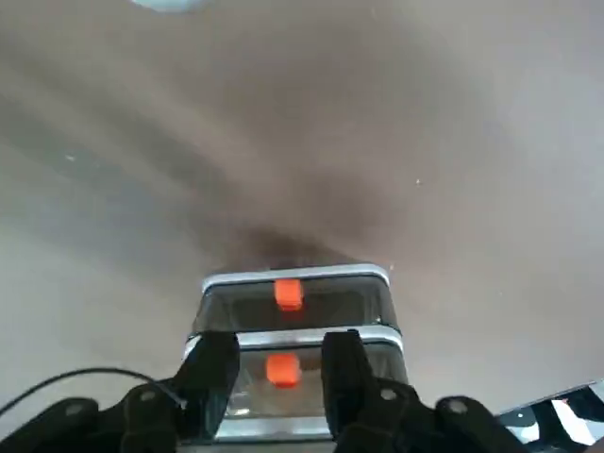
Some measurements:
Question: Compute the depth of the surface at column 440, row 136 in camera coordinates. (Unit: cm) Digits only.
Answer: 18.5

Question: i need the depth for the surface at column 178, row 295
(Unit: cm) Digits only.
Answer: 27.2

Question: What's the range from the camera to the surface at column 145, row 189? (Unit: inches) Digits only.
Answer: 8.3

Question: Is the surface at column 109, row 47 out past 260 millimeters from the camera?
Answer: no

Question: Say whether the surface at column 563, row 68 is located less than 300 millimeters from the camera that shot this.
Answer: yes

